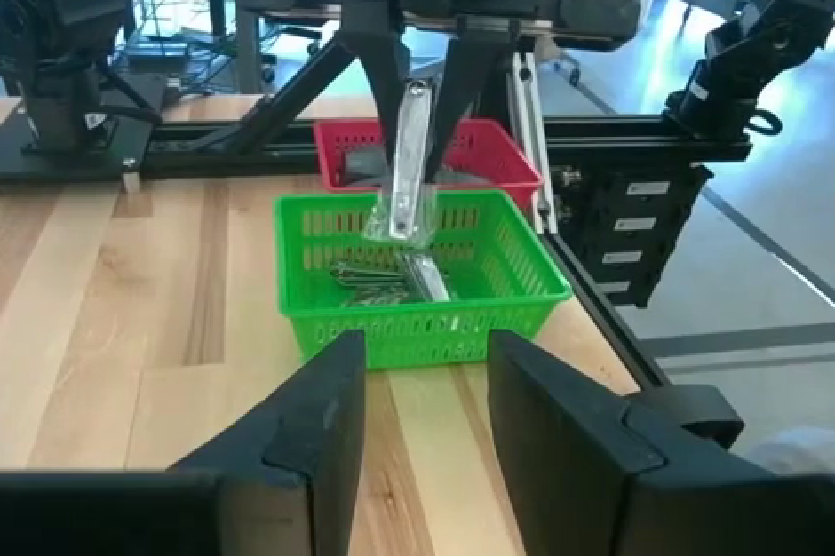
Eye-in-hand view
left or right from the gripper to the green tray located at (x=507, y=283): right
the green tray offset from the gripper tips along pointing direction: 0.237 m
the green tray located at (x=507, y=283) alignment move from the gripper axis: right by 0.067 m, down by 0.084 m
